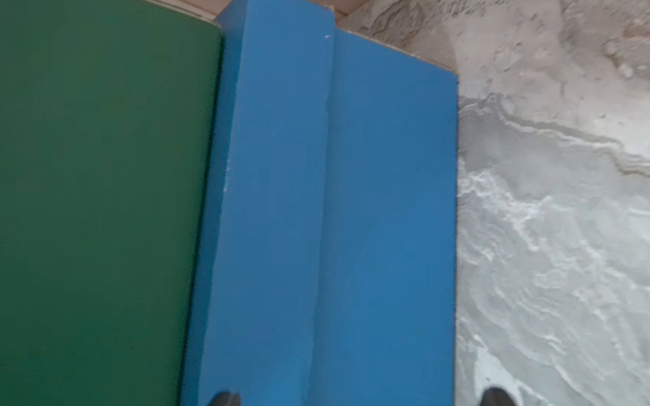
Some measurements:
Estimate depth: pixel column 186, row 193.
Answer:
18.8 cm.
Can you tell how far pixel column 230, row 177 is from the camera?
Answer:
18.3 cm.
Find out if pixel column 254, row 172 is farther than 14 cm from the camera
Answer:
Yes.
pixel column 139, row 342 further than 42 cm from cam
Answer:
No.
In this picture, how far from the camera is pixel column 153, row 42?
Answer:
18.8 cm.
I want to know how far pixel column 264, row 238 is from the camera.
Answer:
18.7 cm.
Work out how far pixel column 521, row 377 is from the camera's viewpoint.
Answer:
21.3 cm.
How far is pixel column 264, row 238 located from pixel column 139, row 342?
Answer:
4.9 cm.
